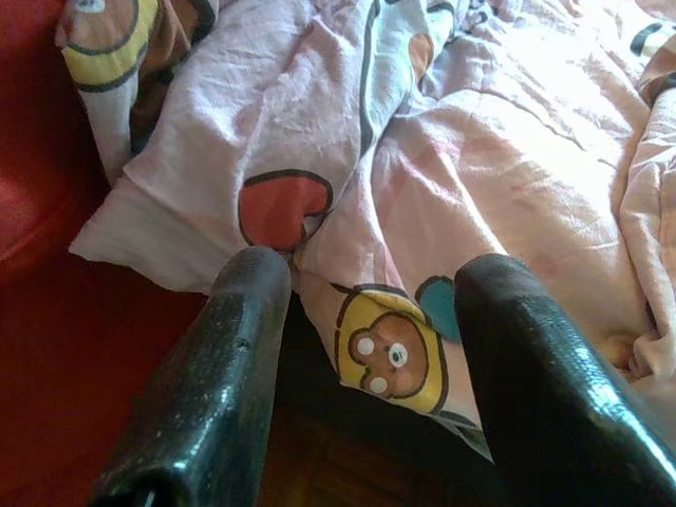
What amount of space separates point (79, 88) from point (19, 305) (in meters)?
0.121

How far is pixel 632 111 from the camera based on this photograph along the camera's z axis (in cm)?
31.0

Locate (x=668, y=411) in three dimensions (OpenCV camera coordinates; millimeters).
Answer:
(163, 79, 208)

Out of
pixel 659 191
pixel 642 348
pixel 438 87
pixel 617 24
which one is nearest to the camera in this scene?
pixel 642 348

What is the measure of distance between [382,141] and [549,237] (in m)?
0.120

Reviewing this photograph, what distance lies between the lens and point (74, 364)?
281 mm

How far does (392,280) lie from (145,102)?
0.167 meters

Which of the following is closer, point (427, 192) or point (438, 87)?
point (427, 192)

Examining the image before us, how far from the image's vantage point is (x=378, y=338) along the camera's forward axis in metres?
0.247

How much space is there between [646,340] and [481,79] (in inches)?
7.96

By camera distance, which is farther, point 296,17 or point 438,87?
point 438,87

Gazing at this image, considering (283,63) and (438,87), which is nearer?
(283,63)

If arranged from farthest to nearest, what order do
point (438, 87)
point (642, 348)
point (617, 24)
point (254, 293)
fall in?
point (617, 24) > point (438, 87) > point (642, 348) > point (254, 293)

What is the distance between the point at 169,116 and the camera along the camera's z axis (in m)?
0.213

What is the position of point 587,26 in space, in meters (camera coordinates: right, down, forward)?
(0.235, -0.210, 0.396)

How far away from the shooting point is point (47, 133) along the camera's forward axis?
0.660ft

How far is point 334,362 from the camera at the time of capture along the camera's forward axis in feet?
0.842

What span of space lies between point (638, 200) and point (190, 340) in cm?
26.3

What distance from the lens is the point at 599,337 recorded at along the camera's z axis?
23.1cm

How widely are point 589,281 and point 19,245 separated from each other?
0.295 meters

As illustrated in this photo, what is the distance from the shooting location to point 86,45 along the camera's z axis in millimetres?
183

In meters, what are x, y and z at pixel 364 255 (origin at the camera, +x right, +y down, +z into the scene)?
(0.016, 0.002, 0.253)

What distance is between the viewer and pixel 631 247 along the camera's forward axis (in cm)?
22.8
